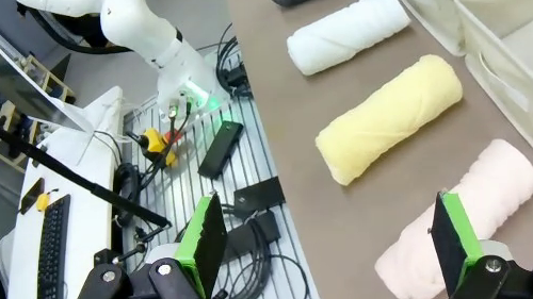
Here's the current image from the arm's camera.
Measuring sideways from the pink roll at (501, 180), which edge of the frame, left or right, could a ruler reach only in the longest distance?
left
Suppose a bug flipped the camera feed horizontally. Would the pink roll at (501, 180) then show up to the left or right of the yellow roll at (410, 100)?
left
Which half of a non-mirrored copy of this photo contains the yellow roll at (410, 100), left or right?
right
